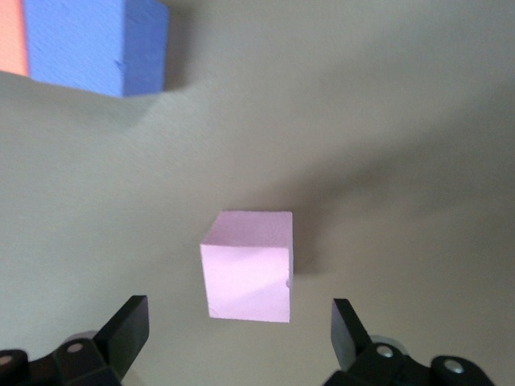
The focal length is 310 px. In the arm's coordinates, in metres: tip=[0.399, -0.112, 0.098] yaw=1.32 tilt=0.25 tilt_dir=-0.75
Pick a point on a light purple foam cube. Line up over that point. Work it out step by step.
Light purple foam cube: pixel (247, 245)
Going straight down, the gripper lands at: (253, 266)
Offset right in the picture: about -0.004 m
Offset up in the picture: about 0.015 m
Picture right, in the arm's axes = (cos(yaw), sin(yaw)) = (cos(1.32), sin(1.32)) = (0.248, 0.969)
Picture up, in the arm's axes = (-sin(yaw), cos(yaw)) = (-0.969, 0.248)
Move = offset right * picture right + offset up * picture up = -0.004 * (0.248, 0.969) + 0.015 * (-0.969, 0.248) = (-0.016, 0.000) m
New position = tip + move = (0.399, -0.112) + (-0.016, 0.000) = (0.383, -0.112) m
Length of the move = sqrt((-0.016)^2 + 0.000^2) = 0.016 m
Lined up to begin with (within 0.02 m)? 0.016 < 0.02, so yes
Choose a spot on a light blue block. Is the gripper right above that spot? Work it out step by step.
Light blue block: pixel (97, 46)
Going straight down, the gripper lands at: (253, 266)
Offset right in the picture: about -0.085 m
Offset up in the picture: about 0.138 m
Picture right, in the arm's axes = (cos(yaw), sin(yaw)) = (cos(1.32), sin(1.32)) = (0.248, 0.969)
Picture up, in the arm's axes = (-sin(yaw), cos(yaw)) = (-0.969, 0.248)
Move = offset right * picture right + offset up * picture up = -0.085 * (0.248, 0.969) + 0.138 * (-0.969, 0.248) = (-0.155, -0.048) m
New position = tip + move = (0.399, -0.112) + (-0.155, -0.048) = (0.244, -0.160) m
Length of the move = sqrt((-0.155)^2 + (-0.048)^2) = 0.162 m
Lined up (within 0.02 m)? 0.162 >= 0.02, so no
